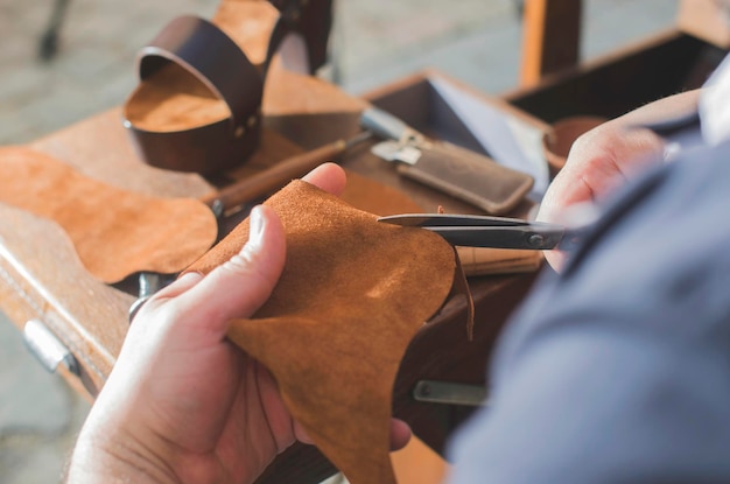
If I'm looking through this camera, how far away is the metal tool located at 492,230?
0.635 m

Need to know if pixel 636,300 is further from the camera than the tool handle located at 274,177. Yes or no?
No

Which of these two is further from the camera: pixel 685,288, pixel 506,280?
Pixel 506,280

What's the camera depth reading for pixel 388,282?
0.633 m

